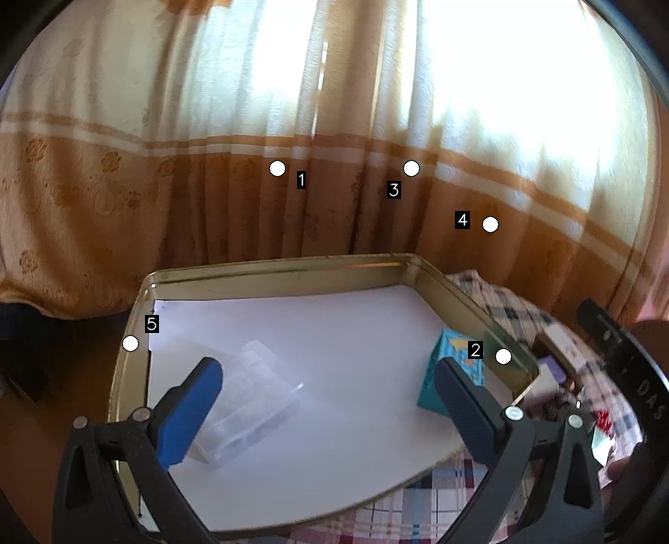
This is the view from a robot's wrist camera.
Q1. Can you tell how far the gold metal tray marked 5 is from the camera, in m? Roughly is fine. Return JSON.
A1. {"value_m": 0.13}

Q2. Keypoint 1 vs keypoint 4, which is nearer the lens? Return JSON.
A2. {"value": "keypoint 4"}

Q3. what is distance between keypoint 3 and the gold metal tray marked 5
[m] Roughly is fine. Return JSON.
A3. {"value_m": 0.54}

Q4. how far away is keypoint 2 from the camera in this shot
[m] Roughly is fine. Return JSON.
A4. {"value_m": 0.18}

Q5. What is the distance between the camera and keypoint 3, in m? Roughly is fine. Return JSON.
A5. {"value_m": 0.48}

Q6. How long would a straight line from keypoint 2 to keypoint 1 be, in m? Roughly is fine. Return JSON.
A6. {"value_m": 0.68}

